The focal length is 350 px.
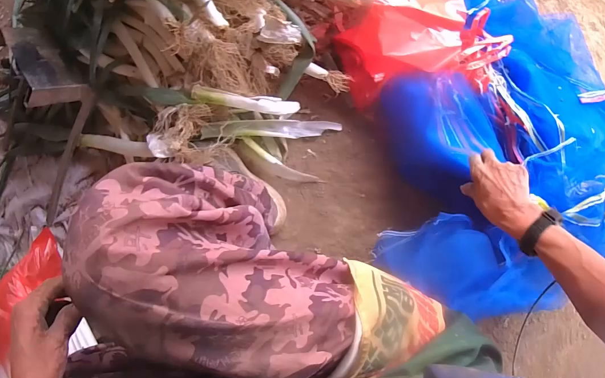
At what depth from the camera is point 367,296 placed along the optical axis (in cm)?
33.7

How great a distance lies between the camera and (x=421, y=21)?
620 mm

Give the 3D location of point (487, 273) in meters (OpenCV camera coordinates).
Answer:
(0.322, 0.150, 0.545)

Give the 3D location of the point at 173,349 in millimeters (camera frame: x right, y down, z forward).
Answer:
(-110, 120, 245)

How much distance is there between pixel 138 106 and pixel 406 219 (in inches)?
25.89

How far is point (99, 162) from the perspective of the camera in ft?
2.604

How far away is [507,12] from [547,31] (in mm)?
113

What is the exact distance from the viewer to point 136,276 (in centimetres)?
22.0

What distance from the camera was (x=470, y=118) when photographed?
0.598m

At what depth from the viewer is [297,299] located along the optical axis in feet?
0.977

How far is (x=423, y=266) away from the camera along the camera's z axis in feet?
2.004

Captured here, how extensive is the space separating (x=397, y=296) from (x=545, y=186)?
423 mm

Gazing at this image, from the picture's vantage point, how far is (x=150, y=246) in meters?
0.235

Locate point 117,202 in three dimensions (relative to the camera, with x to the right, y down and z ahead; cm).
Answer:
(-14.6, 0.7, 24.3)

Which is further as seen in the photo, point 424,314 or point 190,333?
point 424,314

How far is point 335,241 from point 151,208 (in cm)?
53.2

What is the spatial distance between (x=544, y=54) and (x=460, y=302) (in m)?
0.604

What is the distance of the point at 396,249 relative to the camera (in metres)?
0.666

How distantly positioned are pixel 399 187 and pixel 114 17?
717 millimetres
